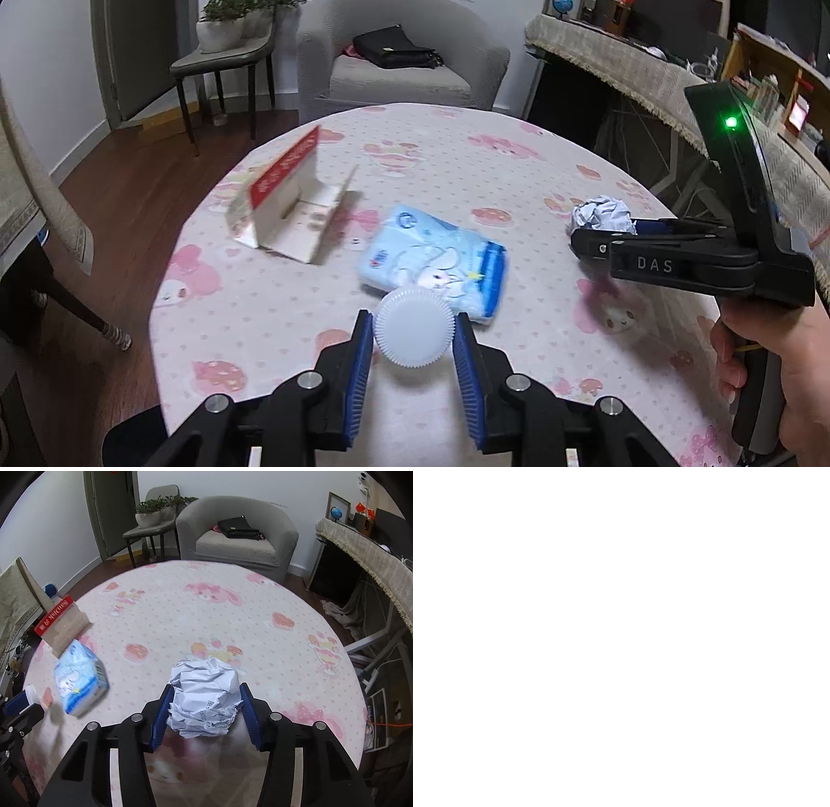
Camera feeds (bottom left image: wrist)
> Planning a pinch grasp: is the crumpled white paper ball at (205, 700) narrower than the 0.03 m finger gap?
nope
> Quick one: depth of the round table at (206, 616) (meters)? Digits only.
0.183
> Checking: how far is the grey armchair at (232, 547) from my camera right now (meters)? Digits only.
0.771
